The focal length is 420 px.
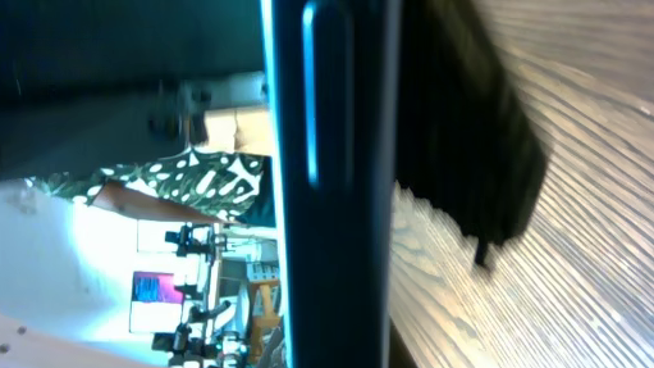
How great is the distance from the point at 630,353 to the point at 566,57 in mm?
138

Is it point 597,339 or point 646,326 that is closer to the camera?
point 646,326

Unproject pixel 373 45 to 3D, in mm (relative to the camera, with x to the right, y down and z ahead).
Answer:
(5, -16, 48)

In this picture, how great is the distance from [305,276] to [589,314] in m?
0.180

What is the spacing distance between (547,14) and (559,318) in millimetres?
158

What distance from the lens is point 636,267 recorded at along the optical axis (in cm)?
16.3

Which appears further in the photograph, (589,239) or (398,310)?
(398,310)

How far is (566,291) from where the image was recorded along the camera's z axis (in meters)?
0.195

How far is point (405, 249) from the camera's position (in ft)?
1.150

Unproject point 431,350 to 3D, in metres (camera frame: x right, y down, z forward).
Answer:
(0.076, 0.120, 0.301)

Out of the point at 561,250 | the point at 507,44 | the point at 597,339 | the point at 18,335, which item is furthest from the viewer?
the point at 18,335

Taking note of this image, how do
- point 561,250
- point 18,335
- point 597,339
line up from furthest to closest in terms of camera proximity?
point 18,335
point 561,250
point 597,339

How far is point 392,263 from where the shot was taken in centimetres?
37.0

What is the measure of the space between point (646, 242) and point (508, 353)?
0.102 metres

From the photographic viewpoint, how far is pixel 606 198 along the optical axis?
0.177 meters

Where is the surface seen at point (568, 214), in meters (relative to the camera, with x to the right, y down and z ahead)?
(0.118, 0.015, 0.196)

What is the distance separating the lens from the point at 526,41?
0.227 metres

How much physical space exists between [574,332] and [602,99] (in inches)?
4.30

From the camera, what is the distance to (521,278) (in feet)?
0.732

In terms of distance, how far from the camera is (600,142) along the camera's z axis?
18.1 centimetres

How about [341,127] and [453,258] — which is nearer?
[341,127]

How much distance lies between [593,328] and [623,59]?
4.74 inches

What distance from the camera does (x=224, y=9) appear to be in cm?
8.8
